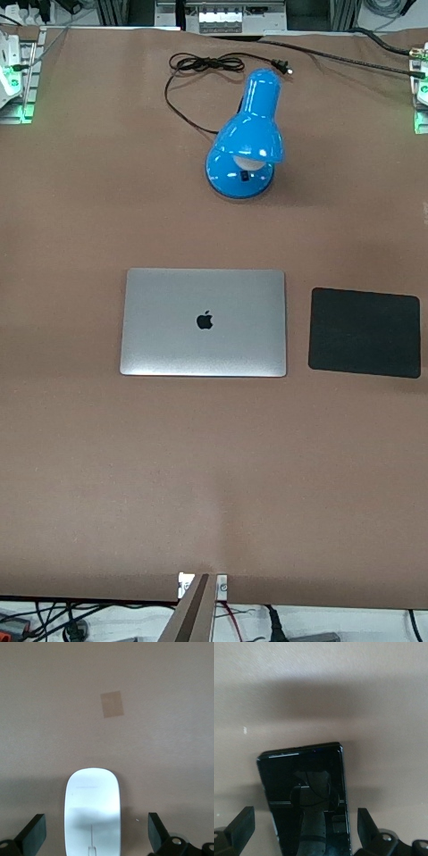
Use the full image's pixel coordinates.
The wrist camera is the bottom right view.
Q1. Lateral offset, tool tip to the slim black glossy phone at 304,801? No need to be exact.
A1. Roughly 2 mm to the left for the slim black glossy phone at 304,801.

